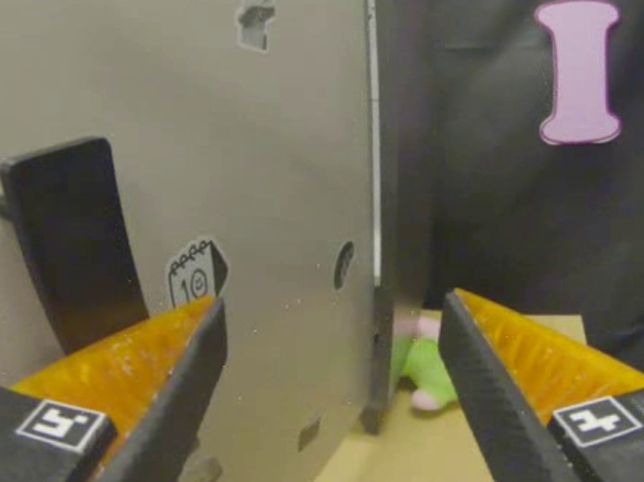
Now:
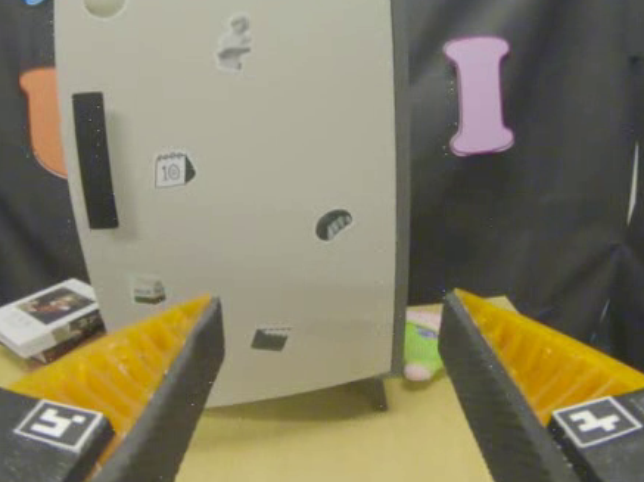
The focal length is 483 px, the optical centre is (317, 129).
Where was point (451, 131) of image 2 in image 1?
[542, 114]
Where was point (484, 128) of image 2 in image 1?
[583, 113]
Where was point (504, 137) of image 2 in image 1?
[608, 126]
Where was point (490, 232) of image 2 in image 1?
[583, 237]
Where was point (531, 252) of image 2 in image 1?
[625, 268]
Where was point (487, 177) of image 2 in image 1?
[583, 173]
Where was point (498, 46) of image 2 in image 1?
[606, 13]
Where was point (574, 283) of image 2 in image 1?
out of view
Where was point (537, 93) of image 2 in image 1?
out of view
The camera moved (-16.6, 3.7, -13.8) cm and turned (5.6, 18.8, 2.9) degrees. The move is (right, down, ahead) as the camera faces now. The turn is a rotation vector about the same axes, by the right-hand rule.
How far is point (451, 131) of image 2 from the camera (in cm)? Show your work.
Match in image 1: (542, 114)
Lens distortion: too large to triangulate
Depth by eye ~ 107.4 cm
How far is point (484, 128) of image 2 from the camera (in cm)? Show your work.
Match in image 1: (583, 113)
Lens distortion: too large to triangulate
Depth by eye ~ 107.2 cm
